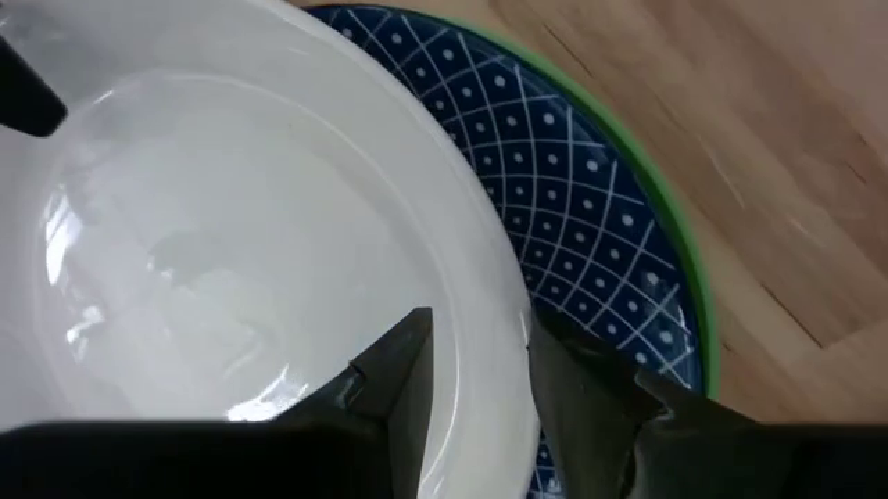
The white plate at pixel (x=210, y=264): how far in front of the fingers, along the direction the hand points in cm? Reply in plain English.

Approximately 6.0 centimetres.

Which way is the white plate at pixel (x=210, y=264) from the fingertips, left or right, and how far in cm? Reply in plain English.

For the white plate at pixel (x=210, y=264): 9.9 centimetres to the left.

